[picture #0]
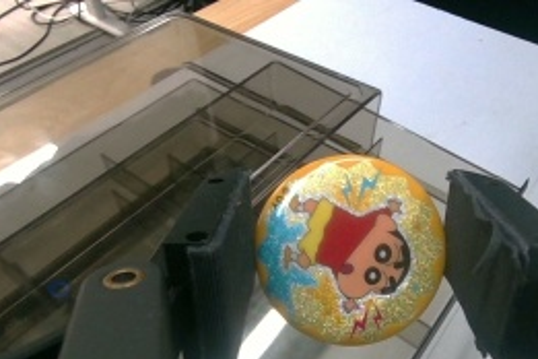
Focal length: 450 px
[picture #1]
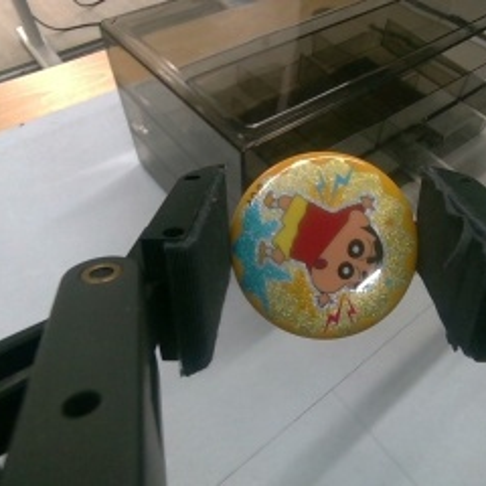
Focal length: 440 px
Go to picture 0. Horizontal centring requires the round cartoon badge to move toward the left.
